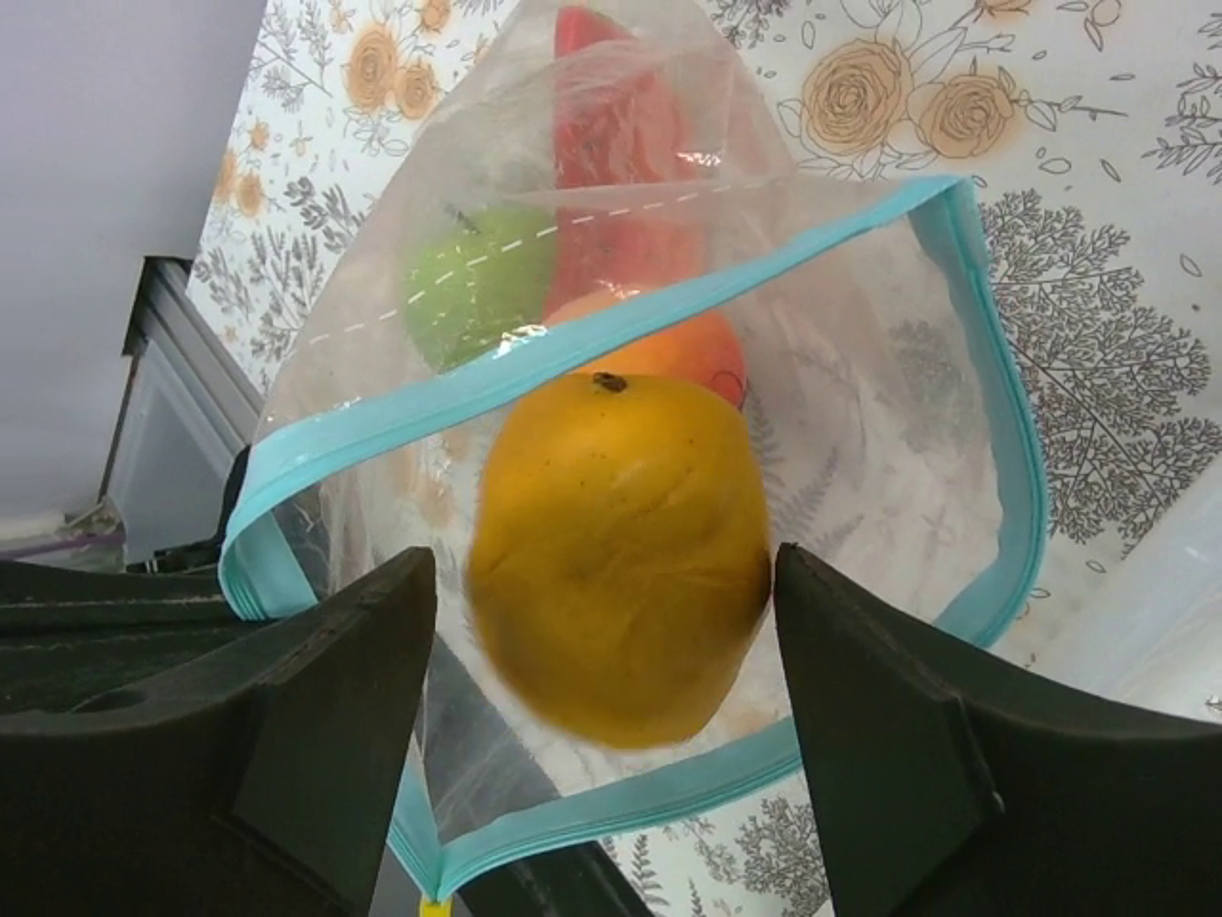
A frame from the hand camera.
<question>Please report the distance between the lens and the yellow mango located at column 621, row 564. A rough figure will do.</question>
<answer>Roughly 0.13 metres from the viewpoint.</answer>
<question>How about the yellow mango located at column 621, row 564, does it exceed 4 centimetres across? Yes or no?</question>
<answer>yes</answer>
